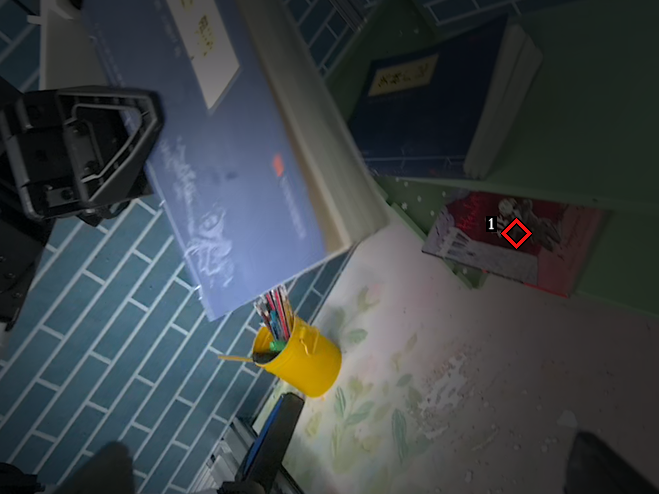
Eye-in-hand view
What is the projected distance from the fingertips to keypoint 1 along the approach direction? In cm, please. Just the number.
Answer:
36.2
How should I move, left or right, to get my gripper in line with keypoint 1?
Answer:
right
